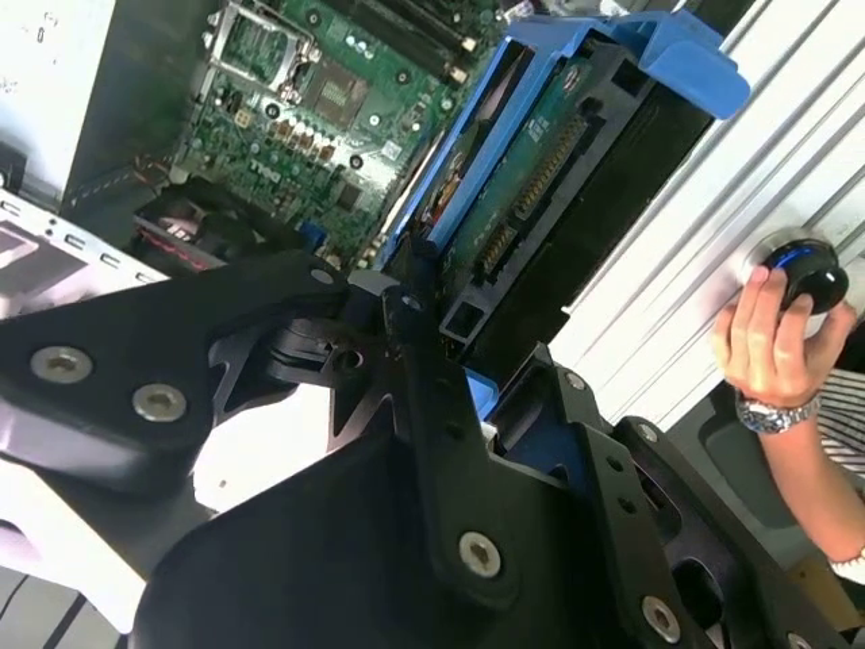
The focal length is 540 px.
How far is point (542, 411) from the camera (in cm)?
11.9
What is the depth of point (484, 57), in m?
0.390
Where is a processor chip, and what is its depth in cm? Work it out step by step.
Position in the image: (334, 95)
Edges: (311, 80), (359, 108)
Span in the image = √((359 - 311)² + (108 - 80)²) = 56 px
True span ≈ 4.1 cm
Depth = focal length · true span / span in the image = 540 · 4.1 / 56 = 39.5 cm
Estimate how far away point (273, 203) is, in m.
0.454
